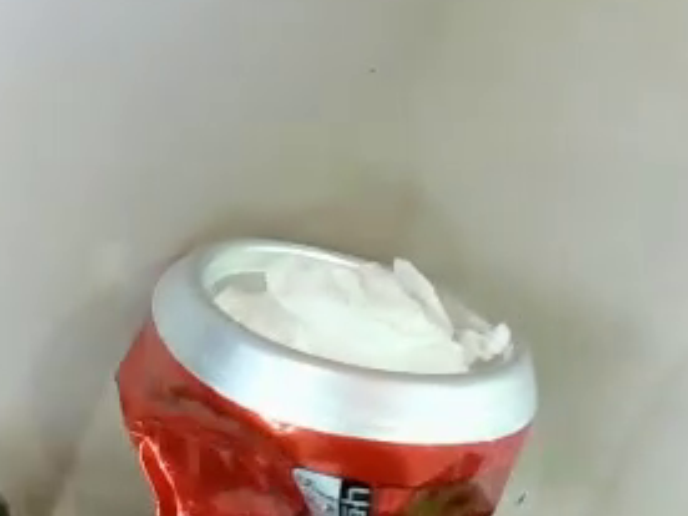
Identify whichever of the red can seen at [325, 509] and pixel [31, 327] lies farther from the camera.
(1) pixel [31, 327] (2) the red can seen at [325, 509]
1
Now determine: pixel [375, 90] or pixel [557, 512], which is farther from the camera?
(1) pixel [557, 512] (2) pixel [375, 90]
1
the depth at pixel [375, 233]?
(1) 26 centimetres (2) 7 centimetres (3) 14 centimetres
3
